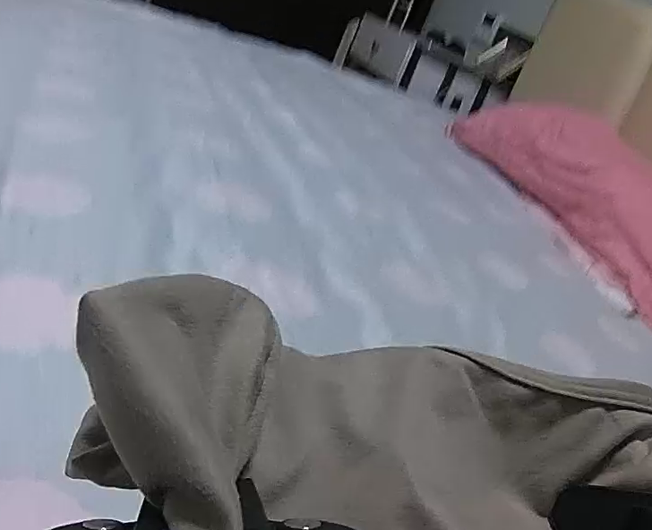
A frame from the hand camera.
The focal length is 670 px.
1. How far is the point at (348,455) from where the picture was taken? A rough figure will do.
approx. 7 inches
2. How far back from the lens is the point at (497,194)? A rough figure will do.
approx. 44 inches
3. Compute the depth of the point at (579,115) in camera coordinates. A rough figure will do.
approx. 52 inches
